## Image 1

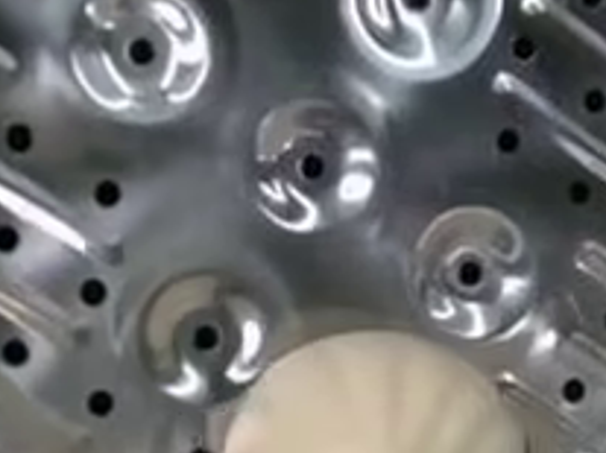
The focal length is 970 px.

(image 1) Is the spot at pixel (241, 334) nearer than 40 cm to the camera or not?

Yes.

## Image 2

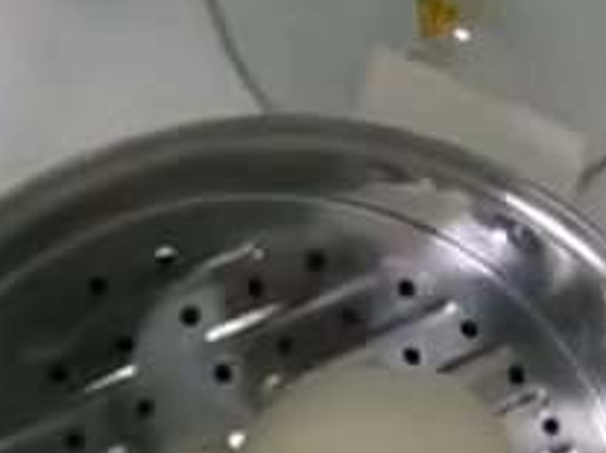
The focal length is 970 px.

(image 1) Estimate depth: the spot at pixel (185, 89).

24.4 cm from the camera.

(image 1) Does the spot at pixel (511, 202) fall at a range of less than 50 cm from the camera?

Yes.

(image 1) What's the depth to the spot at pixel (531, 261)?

I'd estimate 26.1 cm.

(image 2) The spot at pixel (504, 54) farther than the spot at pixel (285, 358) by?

Something like 20.7 cm.

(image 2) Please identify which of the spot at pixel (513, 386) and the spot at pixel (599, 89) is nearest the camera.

The closer one is the spot at pixel (513, 386).

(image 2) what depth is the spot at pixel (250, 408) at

The depth is 33.5 cm.

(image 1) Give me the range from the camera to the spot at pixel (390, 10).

The camera is 25.3 cm from the spot at pixel (390, 10).

